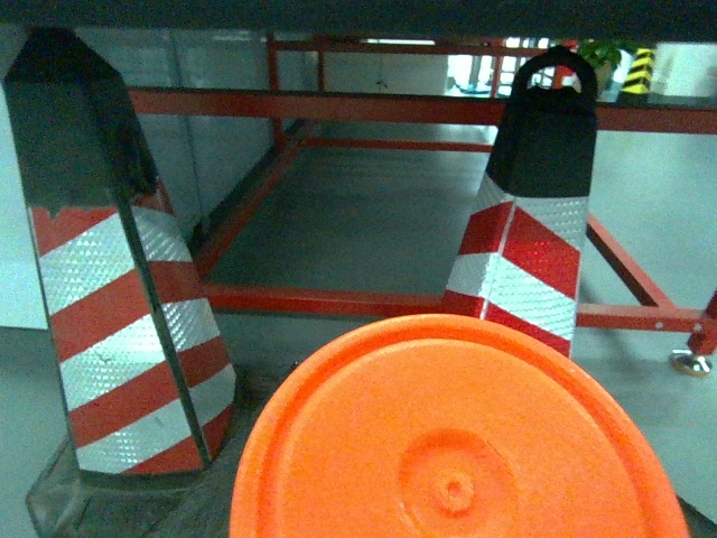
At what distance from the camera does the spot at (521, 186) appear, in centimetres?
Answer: 52.1
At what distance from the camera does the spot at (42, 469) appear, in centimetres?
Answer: 76.6
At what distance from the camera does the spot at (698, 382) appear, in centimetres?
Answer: 99.4
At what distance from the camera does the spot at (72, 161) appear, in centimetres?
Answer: 47.0
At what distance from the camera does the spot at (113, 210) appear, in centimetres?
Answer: 49.3
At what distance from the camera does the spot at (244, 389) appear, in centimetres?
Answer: 85.0
